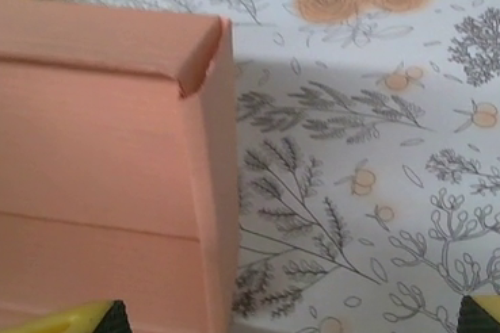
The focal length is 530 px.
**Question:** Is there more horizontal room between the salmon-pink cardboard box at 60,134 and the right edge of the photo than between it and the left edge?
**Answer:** Yes.

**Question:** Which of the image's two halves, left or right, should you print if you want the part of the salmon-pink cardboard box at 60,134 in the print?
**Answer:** Left.

